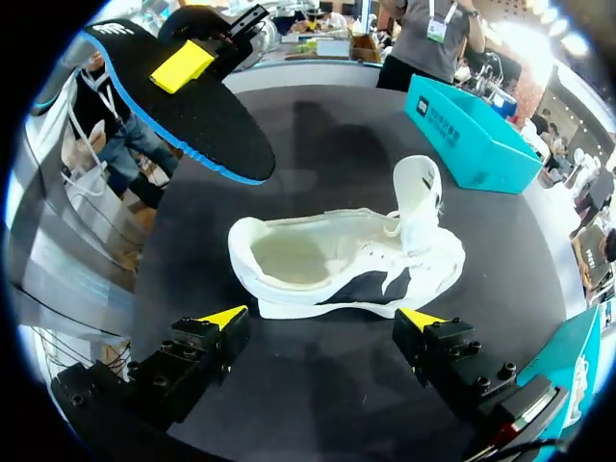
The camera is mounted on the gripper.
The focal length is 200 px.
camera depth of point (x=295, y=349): 21cm
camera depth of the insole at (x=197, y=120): 8cm
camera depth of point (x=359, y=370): 20cm
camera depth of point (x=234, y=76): 84cm
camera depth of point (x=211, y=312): 23cm
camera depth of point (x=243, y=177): 11cm
